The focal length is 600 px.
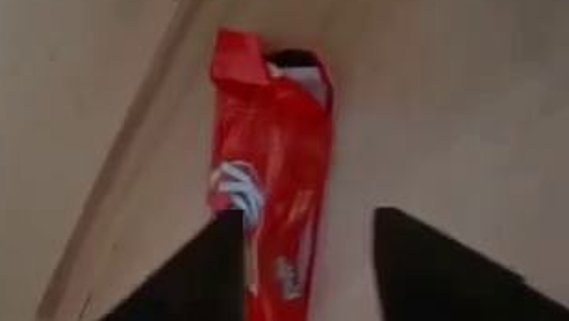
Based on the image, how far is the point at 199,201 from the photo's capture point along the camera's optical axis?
0.154 m

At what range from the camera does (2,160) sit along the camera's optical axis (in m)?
0.157

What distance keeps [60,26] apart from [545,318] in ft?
0.393

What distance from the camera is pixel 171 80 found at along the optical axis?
0.142 meters

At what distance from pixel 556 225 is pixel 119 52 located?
0.363ft

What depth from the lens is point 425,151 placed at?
0.464 feet

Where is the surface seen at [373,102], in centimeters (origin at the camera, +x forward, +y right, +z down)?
(13.8, 2.0, -1.3)

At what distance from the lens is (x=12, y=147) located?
155 mm

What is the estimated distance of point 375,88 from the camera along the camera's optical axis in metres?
0.137

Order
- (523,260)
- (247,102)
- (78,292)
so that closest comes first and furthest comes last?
(247,102)
(523,260)
(78,292)

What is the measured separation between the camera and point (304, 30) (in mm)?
133

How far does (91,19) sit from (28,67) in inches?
0.87

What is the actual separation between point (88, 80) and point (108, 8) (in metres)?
0.019

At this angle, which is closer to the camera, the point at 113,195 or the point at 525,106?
the point at 525,106

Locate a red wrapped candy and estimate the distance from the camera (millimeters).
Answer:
(271,147), 125 millimeters

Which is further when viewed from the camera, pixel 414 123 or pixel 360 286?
pixel 360 286

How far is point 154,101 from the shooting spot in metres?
0.145

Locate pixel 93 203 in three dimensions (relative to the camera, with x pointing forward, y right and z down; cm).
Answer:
(15.9, -5.1, 1.1)
